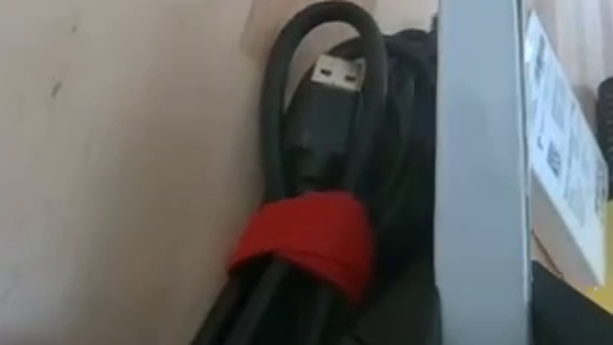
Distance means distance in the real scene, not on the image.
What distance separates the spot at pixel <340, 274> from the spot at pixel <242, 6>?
7.5 cm
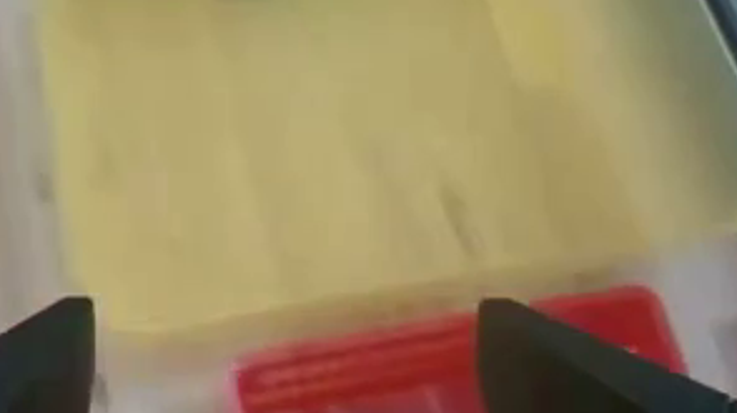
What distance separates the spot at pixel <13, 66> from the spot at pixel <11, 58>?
0.3 cm
